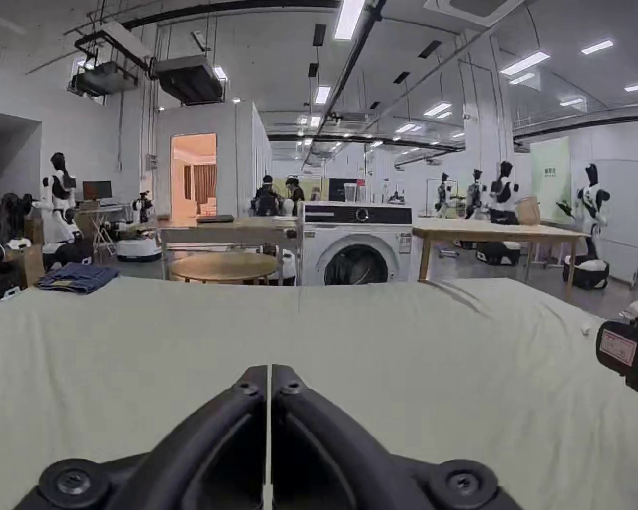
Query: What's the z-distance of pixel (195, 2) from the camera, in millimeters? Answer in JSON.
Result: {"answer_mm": 3456}
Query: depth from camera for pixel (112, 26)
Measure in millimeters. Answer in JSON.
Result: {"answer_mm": 2130}
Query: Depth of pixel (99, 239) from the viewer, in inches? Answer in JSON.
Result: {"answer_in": 136.9}
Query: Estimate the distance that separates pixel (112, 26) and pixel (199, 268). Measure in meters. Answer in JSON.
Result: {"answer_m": 3.710}
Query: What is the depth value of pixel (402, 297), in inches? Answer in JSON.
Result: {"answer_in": 34.8}
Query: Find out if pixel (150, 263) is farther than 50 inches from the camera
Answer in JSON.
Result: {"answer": true}
